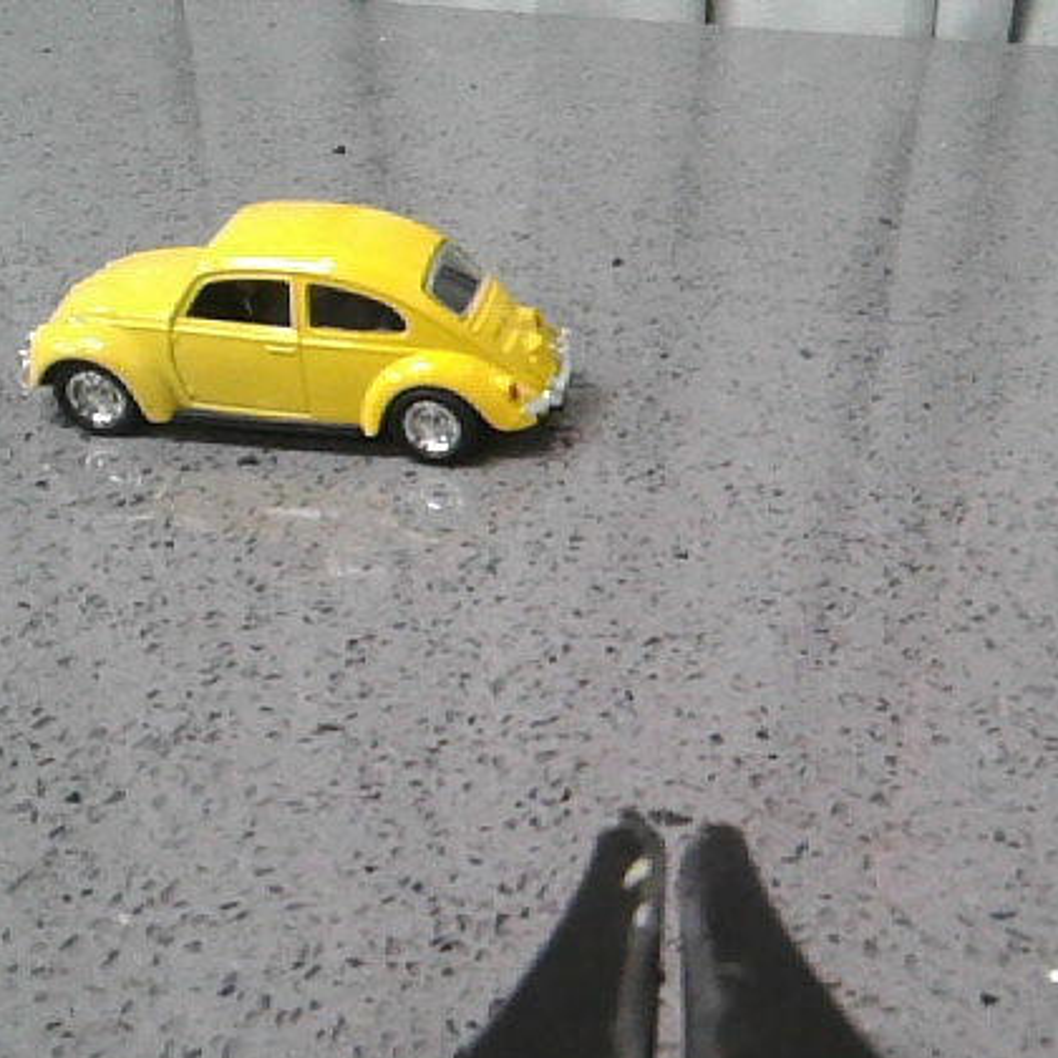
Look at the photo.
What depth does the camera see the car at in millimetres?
248 mm
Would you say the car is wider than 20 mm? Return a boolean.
True
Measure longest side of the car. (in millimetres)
107 mm
